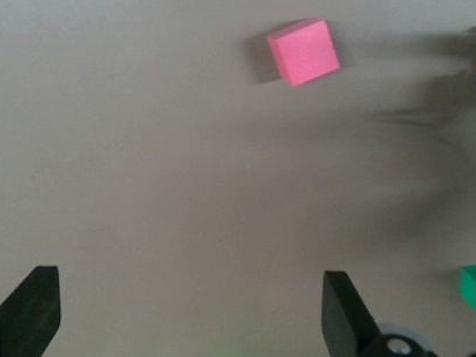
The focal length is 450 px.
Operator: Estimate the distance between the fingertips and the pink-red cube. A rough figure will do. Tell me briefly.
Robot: The gap is 15 in.
